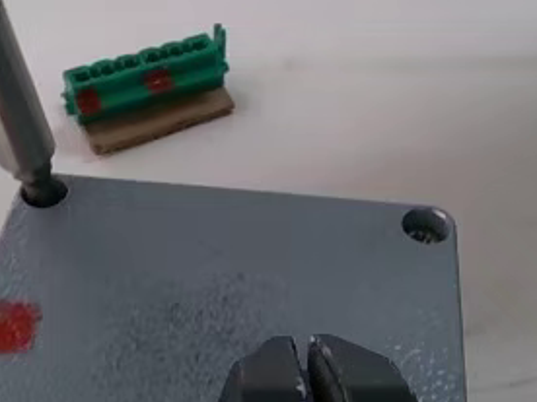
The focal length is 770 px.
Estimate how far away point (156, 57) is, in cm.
21.0
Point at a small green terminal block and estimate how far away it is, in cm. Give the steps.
Pixel: (179, 68)
Edge pixels: (65, 101), (224, 54)
Span in pixels = √((224 - 65)² + (101 - 54)²) = 166 px
Physical span ≈ 4.5 cm
Depth = focal length × physical span / span in pixels = 770 × 4.5 / 166 = 20.9 cm
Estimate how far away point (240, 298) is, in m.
0.11
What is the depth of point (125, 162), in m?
0.21
